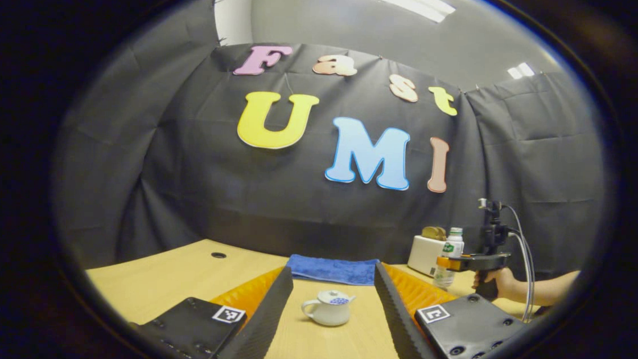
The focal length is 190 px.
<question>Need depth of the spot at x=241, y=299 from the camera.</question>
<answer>Depth: 8.0 cm.</answer>
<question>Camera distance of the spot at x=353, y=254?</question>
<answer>About 66.3 cm.</answer>
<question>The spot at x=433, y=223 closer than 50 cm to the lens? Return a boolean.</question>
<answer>false</answer>
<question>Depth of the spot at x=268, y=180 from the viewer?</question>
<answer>Roughly 69.1 cm from the viewpoint.</answer>
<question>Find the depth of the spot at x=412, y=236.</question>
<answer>Its depth is about 68.4 cm.</answer>
